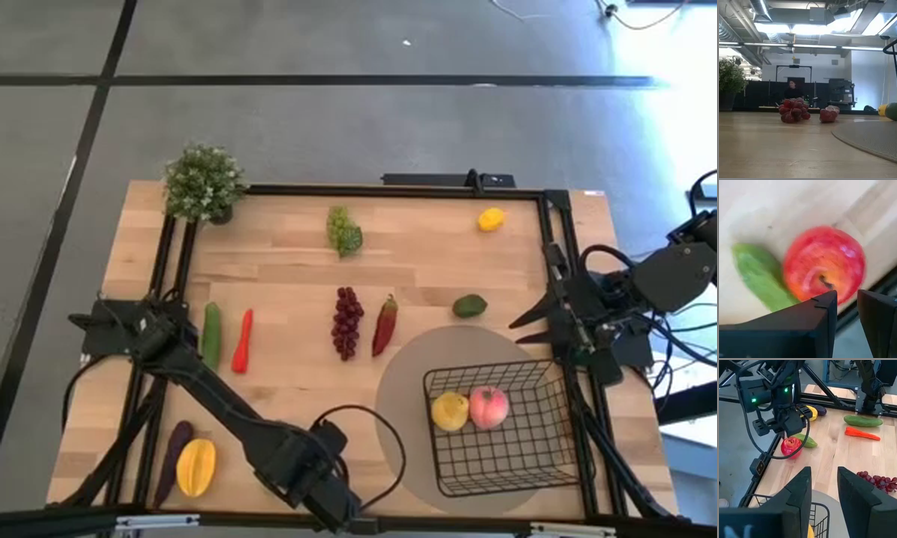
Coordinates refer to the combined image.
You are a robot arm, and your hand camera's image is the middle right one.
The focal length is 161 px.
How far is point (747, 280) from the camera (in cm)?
18.2
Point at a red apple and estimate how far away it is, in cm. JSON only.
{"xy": [825, 264], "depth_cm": 15.2}
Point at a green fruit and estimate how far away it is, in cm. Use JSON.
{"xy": [760, 281], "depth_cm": 17.8}
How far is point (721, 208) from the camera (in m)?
0.18
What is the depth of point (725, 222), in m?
0.18
